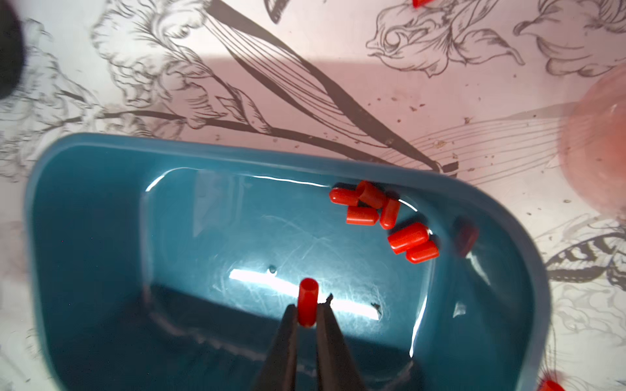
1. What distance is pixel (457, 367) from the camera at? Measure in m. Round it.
Pixel (457, 367) sits about 0.12m away.
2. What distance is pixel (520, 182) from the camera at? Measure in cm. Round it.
It's about 13cm away.
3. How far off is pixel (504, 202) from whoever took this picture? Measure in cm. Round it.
Approximately 13cm.
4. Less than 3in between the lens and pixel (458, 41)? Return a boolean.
false
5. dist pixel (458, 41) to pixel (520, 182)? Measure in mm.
My estimate is 85mm.
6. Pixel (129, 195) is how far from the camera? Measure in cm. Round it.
The depth is 16cm.
